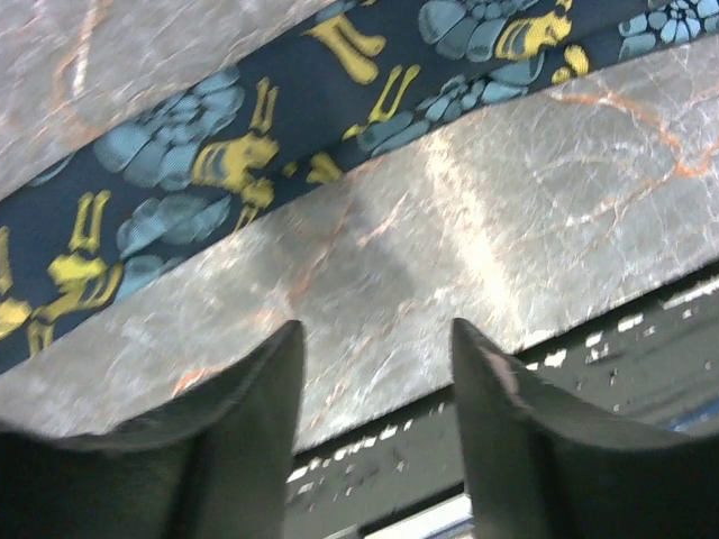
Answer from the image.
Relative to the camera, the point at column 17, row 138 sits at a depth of 5.9 inches.
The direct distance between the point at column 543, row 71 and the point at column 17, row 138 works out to 6.4 inches.
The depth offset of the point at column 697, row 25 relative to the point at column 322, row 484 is -2.0 inches.
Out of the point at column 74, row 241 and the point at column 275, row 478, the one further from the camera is the point at column 74, row 241.
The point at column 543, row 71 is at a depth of 5.9 inches.
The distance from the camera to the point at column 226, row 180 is 5.7 inches.
